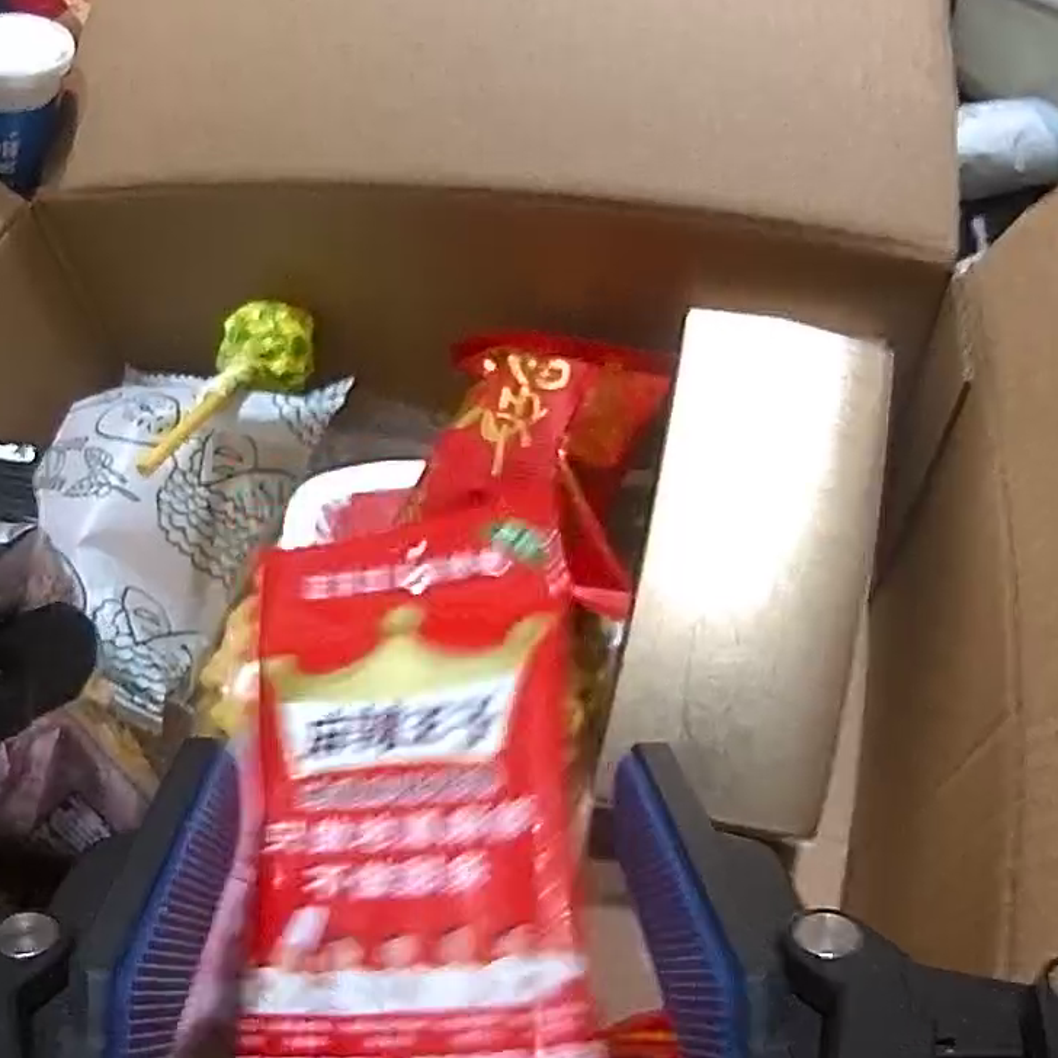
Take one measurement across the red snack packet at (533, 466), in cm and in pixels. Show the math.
Physical size ≈ 3.8 cm
Opposite edges: (432, 447), (618, 482)
Size in the image = √((618 - 432)² + (482 - 447)²) = 189 px
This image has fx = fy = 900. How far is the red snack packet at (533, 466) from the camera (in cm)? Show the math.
Depth = focal length × physical size / size in the image = 900 × 3.8 / 189 = 18.1 cm
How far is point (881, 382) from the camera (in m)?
0.161
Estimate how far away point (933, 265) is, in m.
0.156
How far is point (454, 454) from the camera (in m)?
0.180
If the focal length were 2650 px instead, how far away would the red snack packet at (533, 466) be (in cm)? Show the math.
Depth = focal length × physical size / size in the image = 2650 × 3.8 / 189 = 53.3 cm
